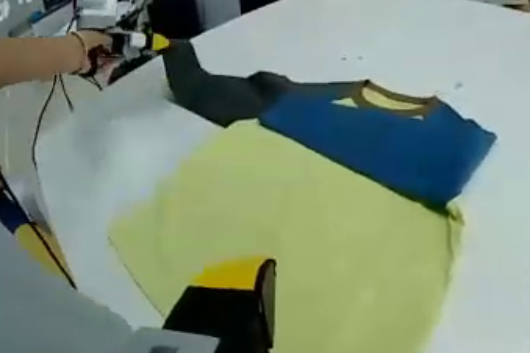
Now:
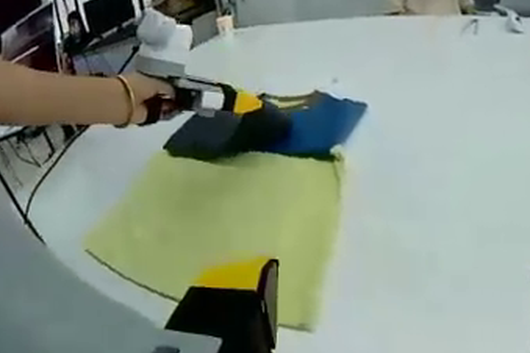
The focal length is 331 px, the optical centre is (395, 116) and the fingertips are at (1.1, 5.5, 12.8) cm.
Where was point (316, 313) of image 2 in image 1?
out of view
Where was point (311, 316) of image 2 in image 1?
out of view
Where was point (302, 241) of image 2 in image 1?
[385, 320]
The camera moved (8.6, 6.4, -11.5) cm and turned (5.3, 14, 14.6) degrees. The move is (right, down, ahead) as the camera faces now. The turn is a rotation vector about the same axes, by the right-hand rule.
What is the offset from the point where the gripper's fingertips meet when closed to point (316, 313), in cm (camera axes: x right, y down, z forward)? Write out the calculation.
In image 1: out of view, so can't triangulate
Depth by eye ≈ 25.3 cm
Right of the camera ≈ -7.1 cm
Down from the camera ≈ 17.7 cm
From the fingertips = (right, down, depth) - fingertips = (-7.1, 17.7, 25.3) - (1.1, 5.5, 12.8) = (-8.2, 12.2, 12.5) cm
Between the fingers? no
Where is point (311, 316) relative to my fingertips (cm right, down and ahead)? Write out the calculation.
In image 1: out of view, so can't triangulate
Depth by eye ≈ 24.9 cm
Right of the camera ≈ -7.4 cm
Down from the camera ≈ 17.8 cm
From the fingertips = (right, down, depth) - fingertips = (-7.4, 17.8, 24.9) - (1.1, 5.5, 12.8) = (-8.5, 12.3, 12.1) cm
Between the fingers? no
